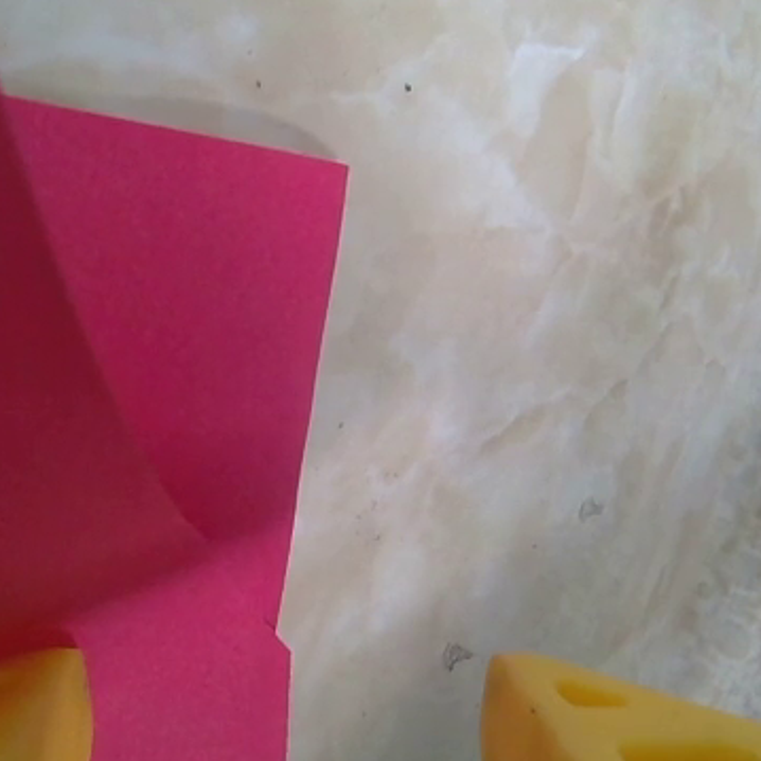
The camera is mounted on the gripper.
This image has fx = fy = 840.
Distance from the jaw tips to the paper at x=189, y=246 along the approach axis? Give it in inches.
0.6 in.
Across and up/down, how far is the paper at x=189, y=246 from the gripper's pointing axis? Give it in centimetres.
Go 1.0 cm left and 4.7 cm up.
